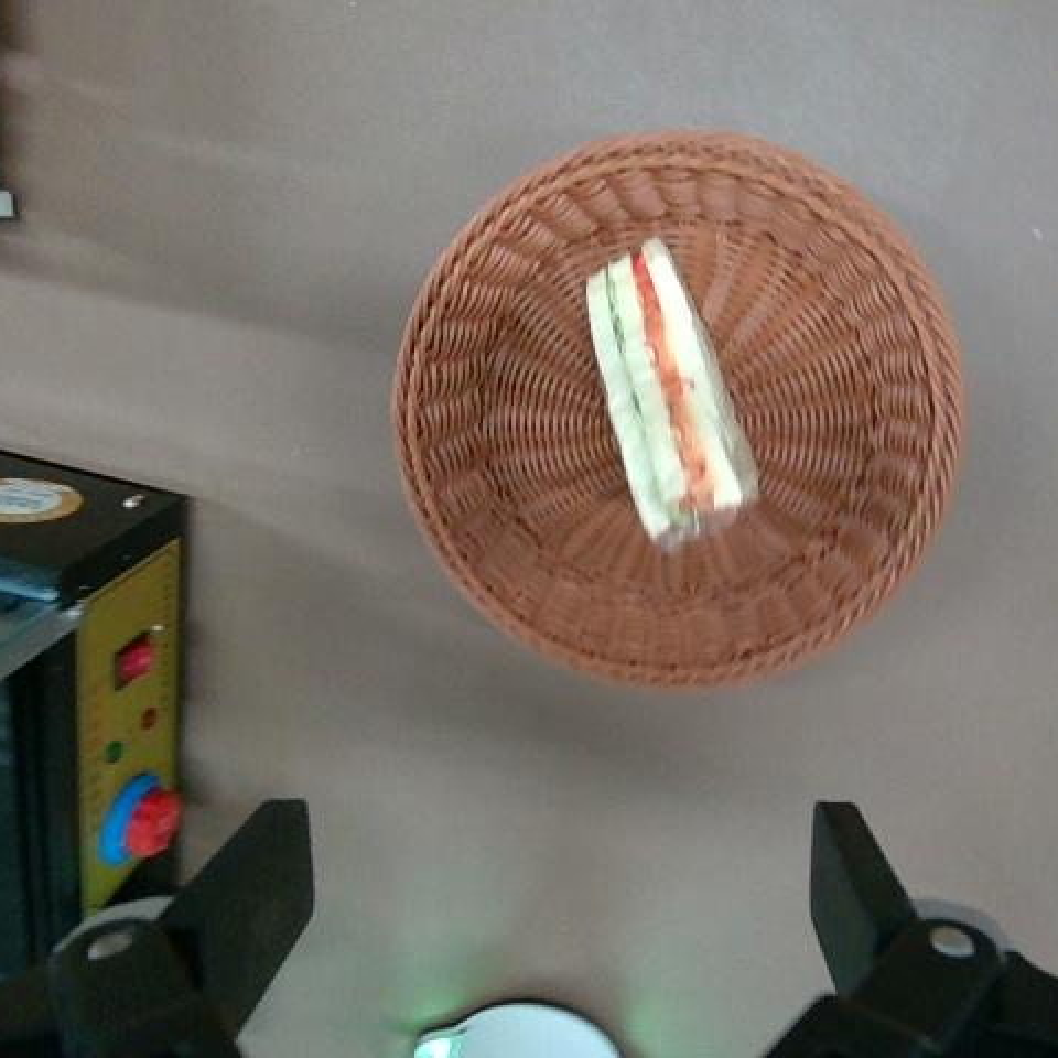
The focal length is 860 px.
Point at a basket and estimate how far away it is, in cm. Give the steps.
Pixel: (814, 296)
Opposite edges: (393, 409), (962, 409)
Size in pixels = 962 - 393 = 569 px
True size ~ 29.1 cm
Distance from the camera = focal length * true size / size in pixels = 860 * 29.1 / 569 = 44.0 cm
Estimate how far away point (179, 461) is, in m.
0.53
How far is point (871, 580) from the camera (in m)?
0.47
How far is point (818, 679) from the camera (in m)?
0.55
